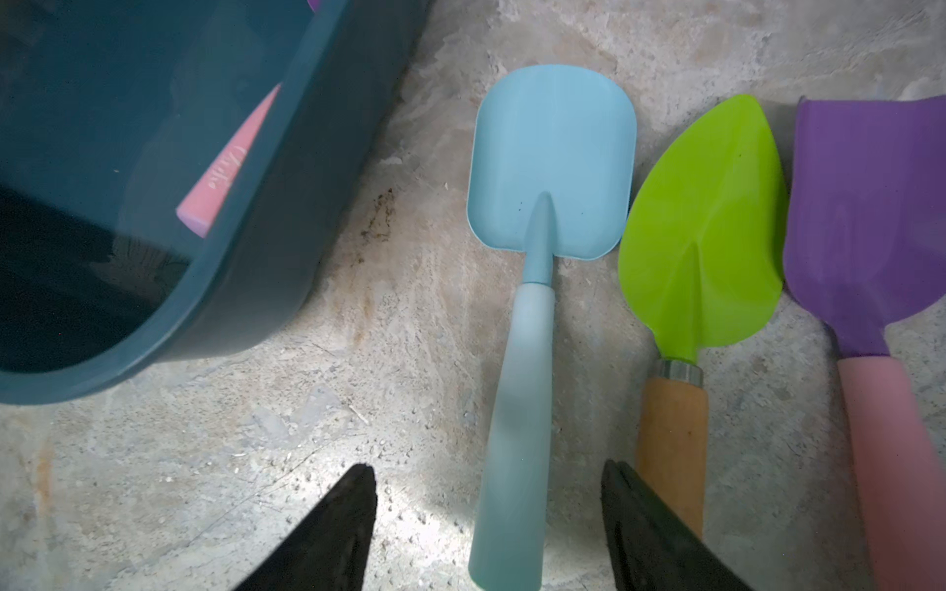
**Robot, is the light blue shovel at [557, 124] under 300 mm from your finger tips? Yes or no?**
yes

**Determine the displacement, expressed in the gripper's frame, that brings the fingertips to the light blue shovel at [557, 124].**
right 35 mm, up 85 mm, forward 111 mm

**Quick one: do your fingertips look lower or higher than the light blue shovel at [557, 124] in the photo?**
lower

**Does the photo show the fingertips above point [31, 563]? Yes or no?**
yes

